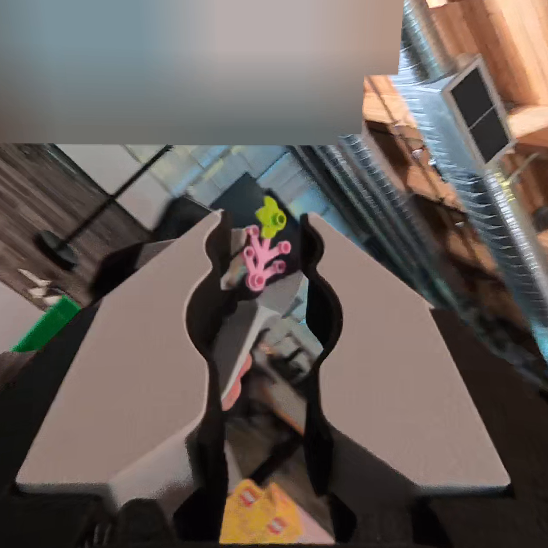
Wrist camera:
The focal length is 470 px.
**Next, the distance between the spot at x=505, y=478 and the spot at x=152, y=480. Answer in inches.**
1.9

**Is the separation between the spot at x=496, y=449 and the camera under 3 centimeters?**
No.

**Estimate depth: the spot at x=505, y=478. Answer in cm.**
6.6

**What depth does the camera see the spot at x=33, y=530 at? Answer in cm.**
5.9

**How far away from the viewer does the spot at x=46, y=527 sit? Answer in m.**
0.060

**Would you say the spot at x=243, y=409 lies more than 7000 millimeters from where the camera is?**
No.

